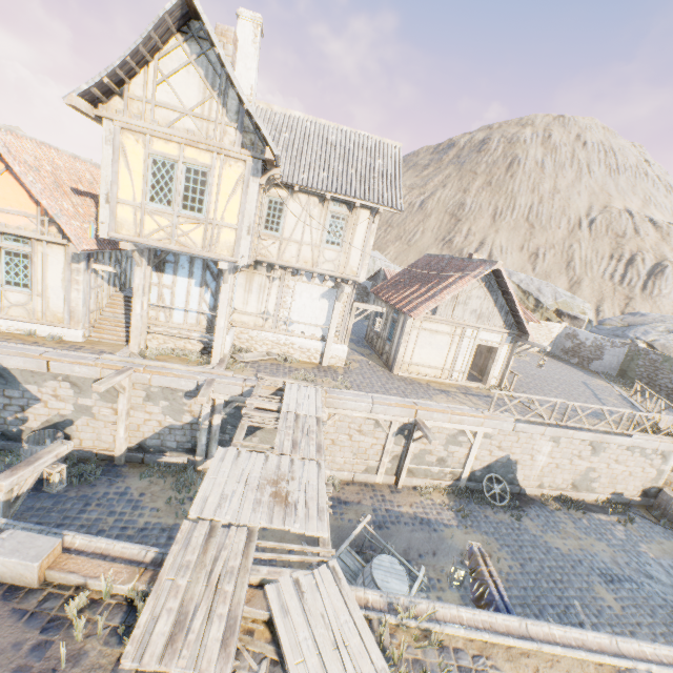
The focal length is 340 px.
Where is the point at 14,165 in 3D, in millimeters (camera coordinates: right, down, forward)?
(-9062, -4804, 9461)

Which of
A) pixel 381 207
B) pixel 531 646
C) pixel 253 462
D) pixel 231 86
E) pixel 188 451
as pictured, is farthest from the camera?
pixel 381 207

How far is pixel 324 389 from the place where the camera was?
12.2m

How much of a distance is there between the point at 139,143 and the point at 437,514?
15.1 metres

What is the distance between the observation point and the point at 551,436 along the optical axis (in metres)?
14.1

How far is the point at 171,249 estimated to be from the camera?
986cm

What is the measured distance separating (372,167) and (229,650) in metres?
14.8

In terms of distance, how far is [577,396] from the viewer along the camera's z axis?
763 inches

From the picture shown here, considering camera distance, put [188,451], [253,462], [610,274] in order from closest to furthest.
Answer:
[253,462]
[188,451]
[610,274]

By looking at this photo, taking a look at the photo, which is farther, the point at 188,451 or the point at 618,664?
the point at 188,451

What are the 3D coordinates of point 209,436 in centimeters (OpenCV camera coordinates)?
(-442, 350, 1173)

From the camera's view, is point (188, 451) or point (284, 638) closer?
point (284, 638)

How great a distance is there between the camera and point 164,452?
11.6 m

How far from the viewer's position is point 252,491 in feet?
21.4

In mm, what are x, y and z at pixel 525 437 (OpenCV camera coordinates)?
(7779, 4182, 13867)

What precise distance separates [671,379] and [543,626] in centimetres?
2711

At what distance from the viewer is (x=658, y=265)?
4912 centimetres

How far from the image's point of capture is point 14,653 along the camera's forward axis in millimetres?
3742

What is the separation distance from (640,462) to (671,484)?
2.26 metres

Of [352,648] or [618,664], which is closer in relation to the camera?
[352,648]

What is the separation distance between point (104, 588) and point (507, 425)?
1334cm

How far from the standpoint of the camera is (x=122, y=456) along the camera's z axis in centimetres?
1114

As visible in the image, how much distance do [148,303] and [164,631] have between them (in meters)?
10.3
